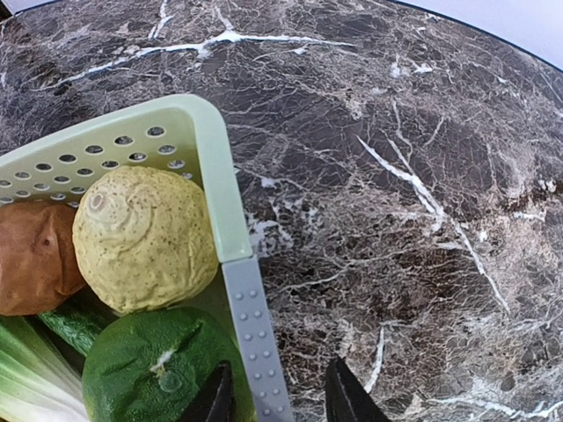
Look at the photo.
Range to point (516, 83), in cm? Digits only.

21.6

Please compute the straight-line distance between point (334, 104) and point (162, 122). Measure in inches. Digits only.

5.1

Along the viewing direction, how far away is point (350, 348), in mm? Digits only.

162

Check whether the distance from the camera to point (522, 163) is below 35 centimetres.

yes

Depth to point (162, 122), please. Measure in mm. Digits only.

109

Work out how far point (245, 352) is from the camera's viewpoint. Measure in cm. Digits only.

8.4

